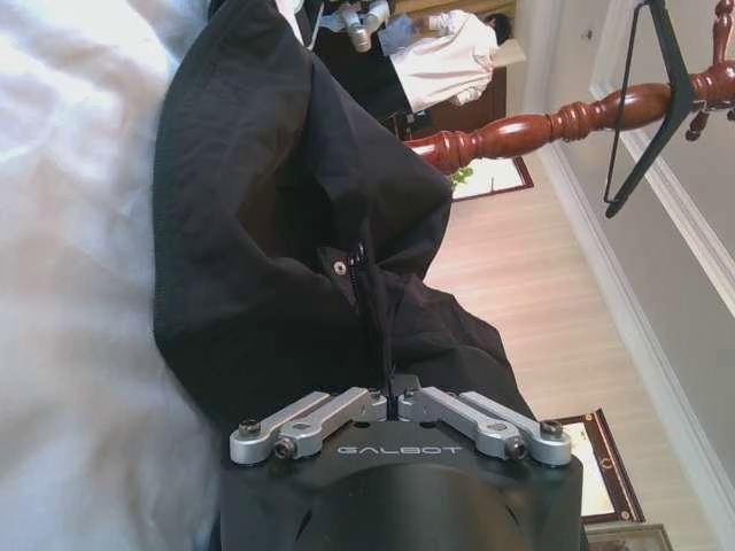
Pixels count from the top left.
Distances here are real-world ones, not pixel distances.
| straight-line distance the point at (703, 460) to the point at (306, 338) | 399.8 cm. |
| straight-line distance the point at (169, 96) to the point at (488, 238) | 452.0 cm. |
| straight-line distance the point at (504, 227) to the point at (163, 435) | 466.0 cm. |
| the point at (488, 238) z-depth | 451.2 cm. |
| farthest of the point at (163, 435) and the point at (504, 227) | The point at (504, 227). |
